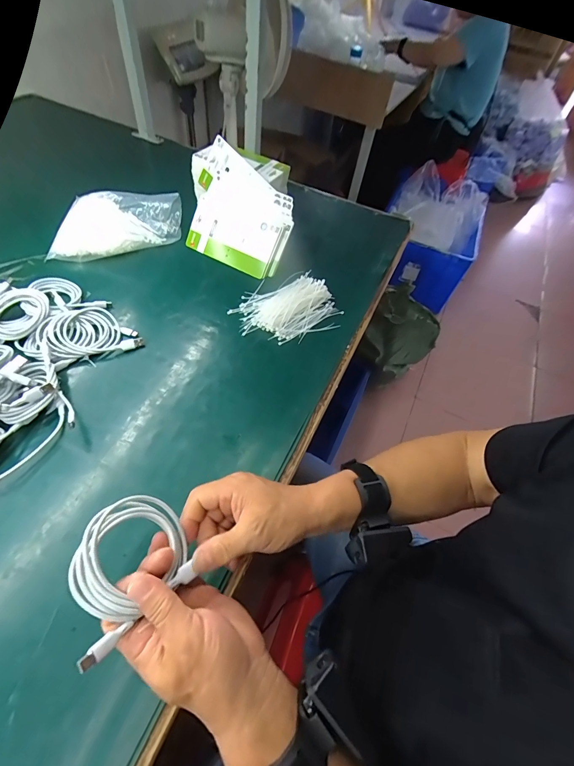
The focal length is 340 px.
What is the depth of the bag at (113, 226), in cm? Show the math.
Endpoints: (53, 240), (182, 214)
Physical span ≈ 25.2 cm
Apparent span = √((182 - 53)² + (240 - 214)²) = 132 px
Depth = focal length × physical span / apparent span = 340 × 25.2 / 132 = 64.9 cm
